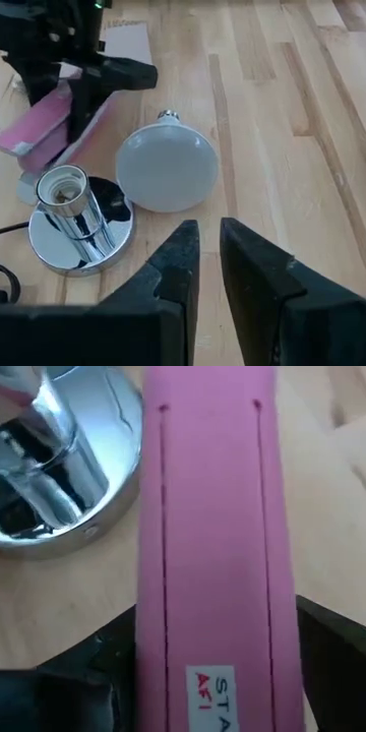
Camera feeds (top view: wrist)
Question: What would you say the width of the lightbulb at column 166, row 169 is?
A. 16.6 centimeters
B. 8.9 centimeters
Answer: B.

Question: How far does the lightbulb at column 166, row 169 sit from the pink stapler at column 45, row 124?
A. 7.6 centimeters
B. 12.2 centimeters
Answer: B.

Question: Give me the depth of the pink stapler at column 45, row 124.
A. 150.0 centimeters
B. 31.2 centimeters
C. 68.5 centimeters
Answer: B.

